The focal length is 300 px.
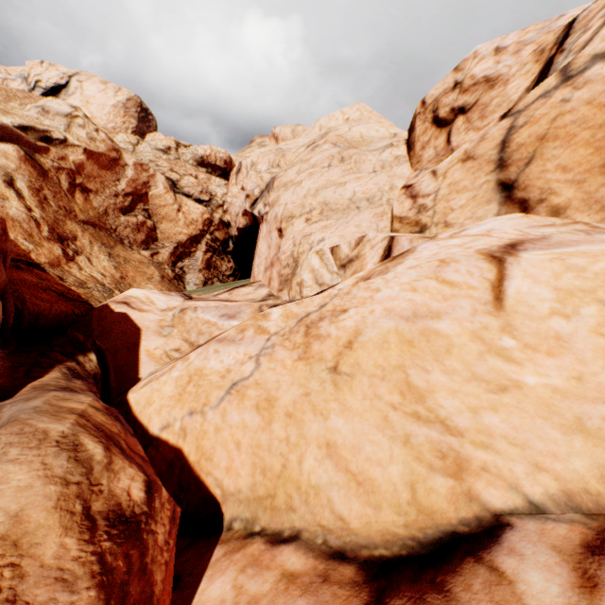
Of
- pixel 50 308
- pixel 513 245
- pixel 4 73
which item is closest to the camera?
pixel 513 245

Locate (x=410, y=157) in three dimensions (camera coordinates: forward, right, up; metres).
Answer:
(14.27, 5.11, 6.85)

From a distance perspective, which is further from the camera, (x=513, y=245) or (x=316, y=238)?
(x=316, y=238)

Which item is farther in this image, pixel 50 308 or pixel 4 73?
pixel 4 73

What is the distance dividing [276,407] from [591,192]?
7577 mm

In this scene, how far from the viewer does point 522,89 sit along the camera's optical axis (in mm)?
9227

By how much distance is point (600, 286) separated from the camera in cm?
428

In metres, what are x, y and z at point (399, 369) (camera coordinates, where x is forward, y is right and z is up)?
(4.52, 1.45, -0.99)

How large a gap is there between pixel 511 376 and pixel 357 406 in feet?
6.77

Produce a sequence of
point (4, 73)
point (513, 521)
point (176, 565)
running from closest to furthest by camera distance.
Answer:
point (513, 521)
point (176, 565)
point (4, 73)

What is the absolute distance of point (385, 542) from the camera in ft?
10.4

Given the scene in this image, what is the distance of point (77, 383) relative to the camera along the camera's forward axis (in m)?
4.71

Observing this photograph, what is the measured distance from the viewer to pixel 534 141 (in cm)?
731

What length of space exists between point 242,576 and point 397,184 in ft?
44.3

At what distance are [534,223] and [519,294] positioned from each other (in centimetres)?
301

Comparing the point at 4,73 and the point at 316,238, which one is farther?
the point at 4,73

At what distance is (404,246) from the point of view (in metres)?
8.00

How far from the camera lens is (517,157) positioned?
757 centimetres

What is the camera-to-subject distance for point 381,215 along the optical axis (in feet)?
37.9

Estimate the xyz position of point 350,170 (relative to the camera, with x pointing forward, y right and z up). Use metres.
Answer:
(14.66, 2.31, 6.39)

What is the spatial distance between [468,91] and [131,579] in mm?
15502

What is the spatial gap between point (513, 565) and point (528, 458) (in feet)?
4.20

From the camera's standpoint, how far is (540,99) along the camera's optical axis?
25.0ft
